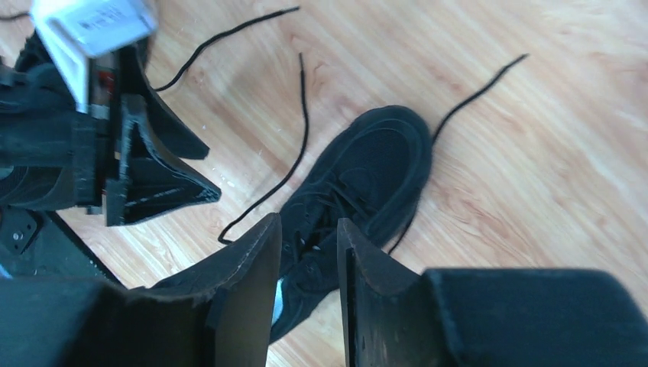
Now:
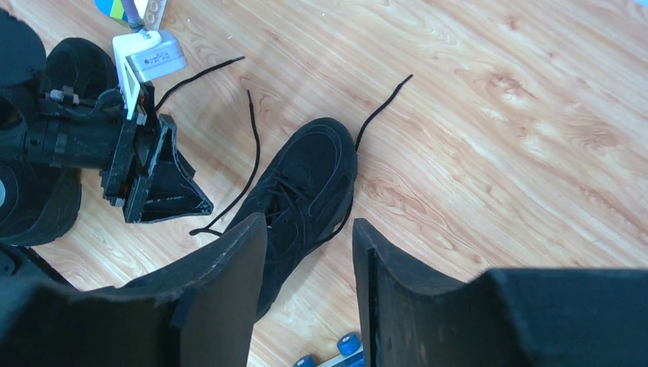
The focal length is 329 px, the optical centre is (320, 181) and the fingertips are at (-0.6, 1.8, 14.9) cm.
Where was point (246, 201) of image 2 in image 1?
[289, 205]
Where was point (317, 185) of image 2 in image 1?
[381, 197]
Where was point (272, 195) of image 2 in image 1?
[323, 206]
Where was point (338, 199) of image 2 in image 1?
[403, 213]
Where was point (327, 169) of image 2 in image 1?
[396, 177]
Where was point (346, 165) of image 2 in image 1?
[421, 174]
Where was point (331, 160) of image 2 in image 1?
[402, 167]
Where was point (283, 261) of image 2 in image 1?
[328, 282]
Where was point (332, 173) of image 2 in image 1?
[402, 184]
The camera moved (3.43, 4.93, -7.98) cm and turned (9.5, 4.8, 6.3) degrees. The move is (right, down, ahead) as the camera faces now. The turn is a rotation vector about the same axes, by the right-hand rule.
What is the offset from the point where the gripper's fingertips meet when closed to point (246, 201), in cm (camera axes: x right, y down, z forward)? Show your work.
Same point in image 1: (289, 205)
Lens distortion: small
With the camera's turn undone = (289, 205) rotated by (-9.5, -4.8, -6.3) degrees = (266, 267)
Shift in y = 267 - 201 = 66 px
Pixels from centre = 267 - 181 = 86 px
Depth = (focal length × move down - pixels from centre × move ahead) / shift = (329 × 4.93 - 86 × (-7.98)) / 66 = (1621.97 - (-686.28)) / 66 = 2308.25 / 66 = 35.0 cm
Right of the camera = (x - centre x) × depth / focal length = (246 - 320) × 35.0 / 329 = -7.9 cm
Down from the camera = (y - centre y) × depth / focal length = (201 - 181) × 35.0 / 329 = 2.1 cm
Offset = (right, down, depth) - fingertips = (-7.9, 2.1, 35.0) - (-0.6, 1.8, 14.9) = (-7.3, 0.3, 20.1) cm
Would closing now pinch that exact spot? no
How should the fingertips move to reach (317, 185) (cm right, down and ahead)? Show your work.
Same point in image 1: (381, 197)
Lens distortion: small
With the camera's turn undone = (381, 197) rotated by (-9.5, -4.8, -6.3) degrees = (358, 247)
Shift in y = 247 - 185 = 62 px
Pixels from centre = 247 - 181 = 66 px
Depth = (focal length × move down - pixels from centre × move ahead) / shift = (329 × 4.93 - 66 × (-7.98)) / 62 = (1621.97 - (-526.68)) / 62 = 2148.65 / 62 = 34.7 cm
Right of the camera = (x - centre x) × depth / focal length = (317 - 320) × 34.7 / 329 = -0.3 cm
Down from the camera = (y - centre y) × depth / focal length = (185 - 181) × 34.7 / 329 = 0.4 cm
Offset = (right, down, depth) - fingertips = (-0.3, 0.4, 34.7) - (-0.6, 1.8, 14.9) = (0.3, -1.4, 19.8) cm
Would closing now pinch that exact spot? no
